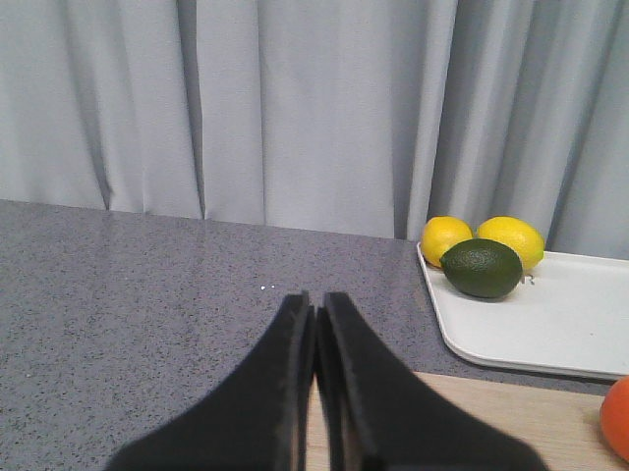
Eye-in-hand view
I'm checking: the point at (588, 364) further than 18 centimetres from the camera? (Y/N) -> Y
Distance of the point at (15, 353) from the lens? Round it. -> 39 centimetres
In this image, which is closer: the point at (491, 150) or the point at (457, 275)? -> the point at (457, 275)
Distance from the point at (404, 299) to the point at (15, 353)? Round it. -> 37 centimetres
